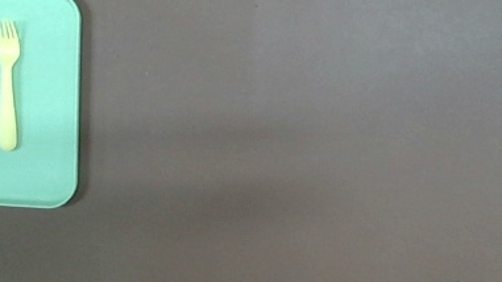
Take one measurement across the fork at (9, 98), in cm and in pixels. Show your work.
Actual span ≈ 15.9 cm
Edges: (9, 20), (9, 150)
Span in pixels = 150 - 20 = 130 px
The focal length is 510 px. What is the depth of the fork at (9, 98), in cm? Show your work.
Distance = focal length · actual span / span in pixels = 510 · 15.9 / 130 = 62.4 cm
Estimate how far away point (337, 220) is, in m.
0.631
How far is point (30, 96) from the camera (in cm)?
61.8
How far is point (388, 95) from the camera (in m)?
0.619
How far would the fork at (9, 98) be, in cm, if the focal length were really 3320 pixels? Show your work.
Distance = focal length · actual span / span in pixels = 3320 · 15.9 / 130 = 406.1 cm
